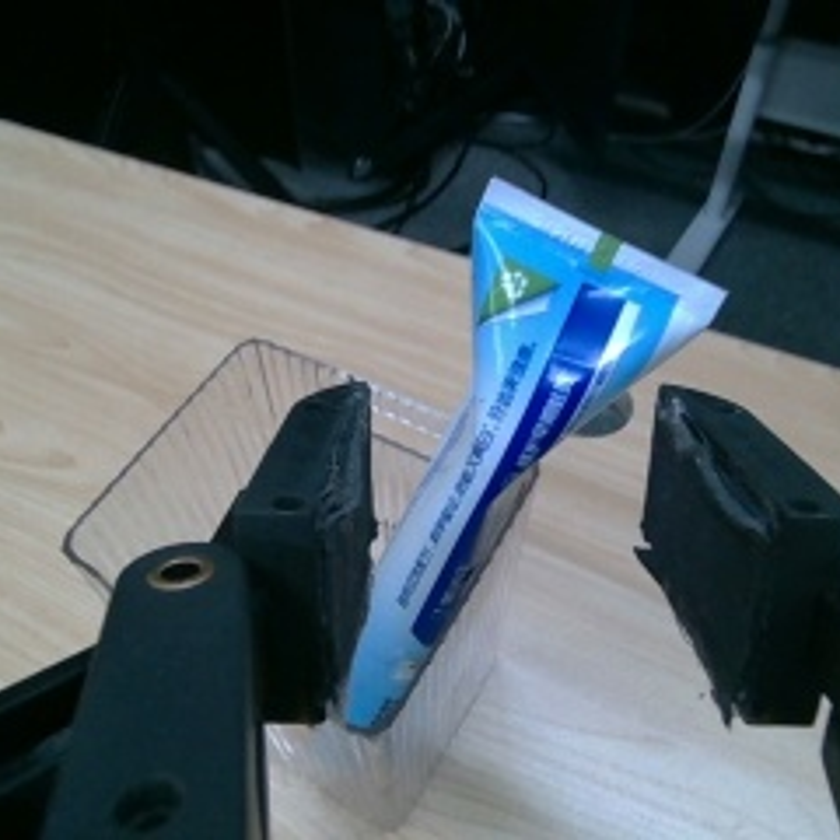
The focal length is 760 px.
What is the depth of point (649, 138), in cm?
181.7
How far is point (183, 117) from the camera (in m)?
1.511
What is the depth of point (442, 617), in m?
0.194
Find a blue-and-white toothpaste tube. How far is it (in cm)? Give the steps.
Pixel: (589, 309)
Opposite edges: (366, 731), (608, 238)
Apparent size = sqrt((608 - 366)^2 + (731 - 238)^2) = 549 px
Actual size: about 13.1 cm
Depth = focal length * actual size / apparent size = 760 * 13.1 / 549 = 18.1 cm
